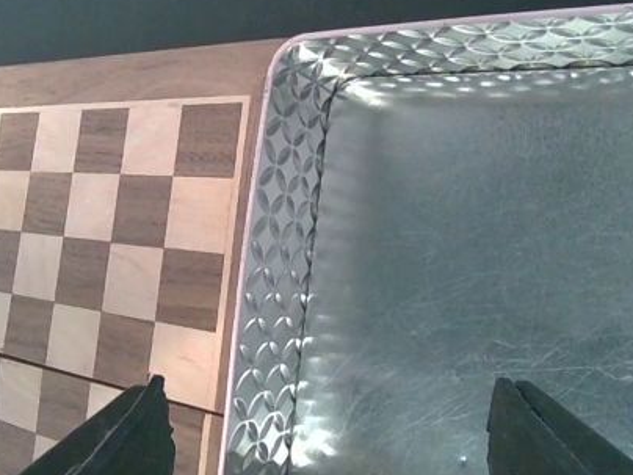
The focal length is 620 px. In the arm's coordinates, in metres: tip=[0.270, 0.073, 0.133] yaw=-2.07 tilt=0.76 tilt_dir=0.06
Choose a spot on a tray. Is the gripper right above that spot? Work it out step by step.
Tray: at (563, 201)
Going straight down, the gripper lands at: (495, 361)
Gap right in the image ≈ 0.024 m
Gap up in the image ≈ 0.052 m
Image right, in the arm's axes = (cos(yaw), sin(yaw)) = (cos(-2.07), sin(-2.07)) = (-0.479, -0.878)
Image up, in the arm's axes = (-sin(yaw), cos(yaw)) = (0.878, -0.479)
Move = gap right × image right + gap up × image up = 0.024 × (-0.479, -0.878) + 0.052 × (0.878, -0.479) = (0.034, -0.046) m
New position = tip + move = (0.270, 0.073) + (0.034, -0.046) = (0.304, 0.027) m
Distance to move = √(0.034² + (-0.046)²) = 0.057 m
Lined up (within 0.02 m)? 0.057 ≥ 0.02, so no
